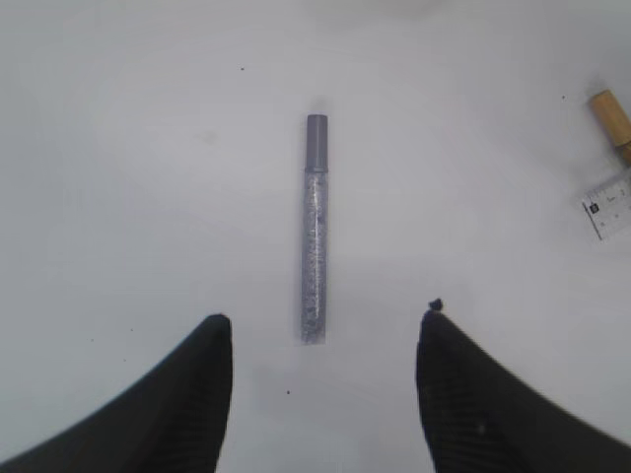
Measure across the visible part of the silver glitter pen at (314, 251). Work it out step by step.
Physical size ≈ 12.8 cm
Opposite edges: (313, 343), (316, 115)
Apparent size = √((316 − 313)² + (343 − 115)²) = 228 px
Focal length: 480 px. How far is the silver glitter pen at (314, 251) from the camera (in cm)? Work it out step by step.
Distance from the camera = focal length × physical size / apparent size = 480 × 12.8 / 228 = 26.9 cm
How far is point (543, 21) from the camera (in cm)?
29.1
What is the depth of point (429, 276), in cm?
28.7
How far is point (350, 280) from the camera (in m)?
0.283
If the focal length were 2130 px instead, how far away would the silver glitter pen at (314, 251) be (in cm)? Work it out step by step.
Distance from the camera = focal length × physical size / apparent size = 2130 × 12.8 / 228 = 119.6 cm
